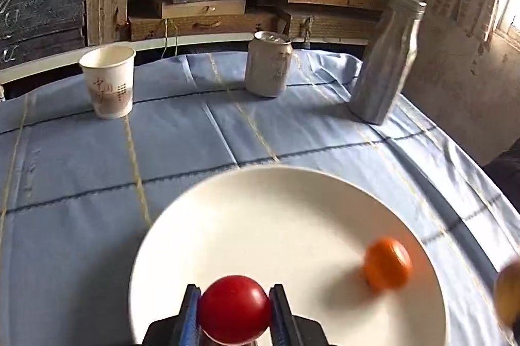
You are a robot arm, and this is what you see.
Q: Which way, right or left in the image, would the silver bottle near <391, 50> be shoved if the red cherry tomato near <233, 310> were pushed straight into it?
A: right
Q: Treating the image as a 2D array with row 0 at the bottom, is the paper cup near <107, 66> in a higher-numbered row than the red cherry tomato near <233, 310>?
A: yes
Q: If the image were mistakenly rotated a full 360 degrees, which side of centre would the silver bottle near <391, 50> land on, left or right?
A: right
Q: If a plate must go to the right of both the red cherry tomato near <233, 310> and the paper cup near <107, 66> in the image, which one must it go beside, the paper cup near <107, 66> or the red cherry tomato near <233, 310>?
A: the red cherry tomato
Q: Switching sharp focus from the paper cup near <107, 66> to the red cherry tomato near <233, 310>, should the focus distance move nearer or farther?
A: nearer
Q: Someone ordered these by distance from the lens, farthest first: the red cherry tomato near <233, 310>, then the paper cup near <107, 66>. Is that wrong or correct?
A: wrong
